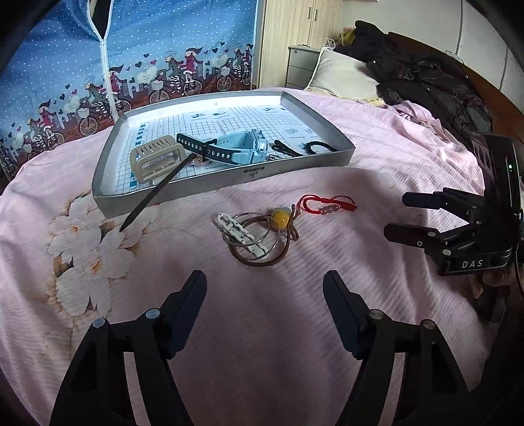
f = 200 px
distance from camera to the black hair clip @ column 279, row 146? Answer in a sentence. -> Looking through the camera, the black hair clip @ column 279, row 146 is about 27.7cm away.
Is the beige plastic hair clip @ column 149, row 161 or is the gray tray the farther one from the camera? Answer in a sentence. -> Comparing the gray tray and the beige plastic hair clip @ column 149, row 161, the more distant object is the gray tray.
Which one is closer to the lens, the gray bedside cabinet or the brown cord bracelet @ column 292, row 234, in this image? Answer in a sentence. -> Comparing the gray bedside cabinet with the brown cord bracelet @ column 292, row 234, the nearer to the camera is the brown cord bracelet.
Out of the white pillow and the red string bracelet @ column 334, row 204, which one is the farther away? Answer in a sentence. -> Depth comparison of the white pillow and the red string bracelet @ column 334, row 204: the farther is the white pillow.
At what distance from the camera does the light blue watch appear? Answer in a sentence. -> The light blue watch has a depth from the camera of 24.0cm.
